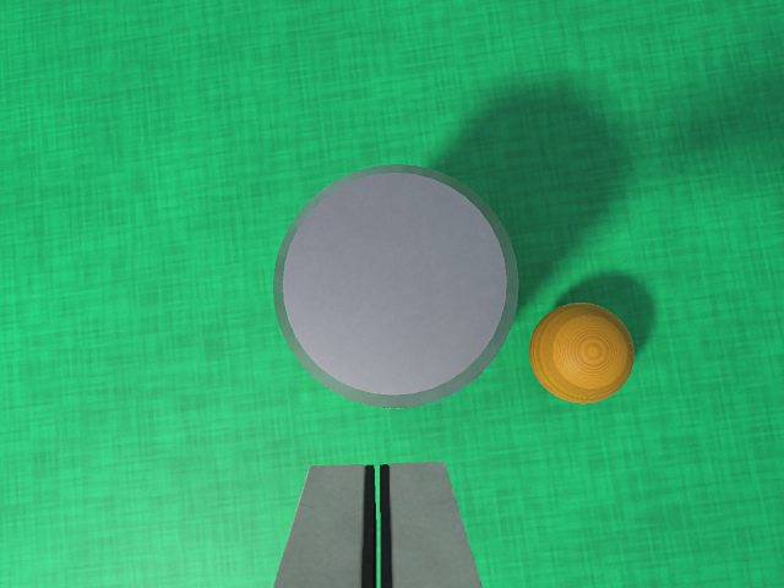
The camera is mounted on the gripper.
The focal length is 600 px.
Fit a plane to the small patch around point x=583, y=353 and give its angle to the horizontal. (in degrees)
10 degrees.
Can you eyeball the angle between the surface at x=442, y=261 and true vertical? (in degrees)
90 degrees.
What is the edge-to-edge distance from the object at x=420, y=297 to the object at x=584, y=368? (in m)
0.018 m.
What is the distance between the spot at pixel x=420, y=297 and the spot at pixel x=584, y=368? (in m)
0.095 m.
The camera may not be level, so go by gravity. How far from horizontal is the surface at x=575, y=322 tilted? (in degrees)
38 degrees.
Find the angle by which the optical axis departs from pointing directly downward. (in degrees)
8 degrees.
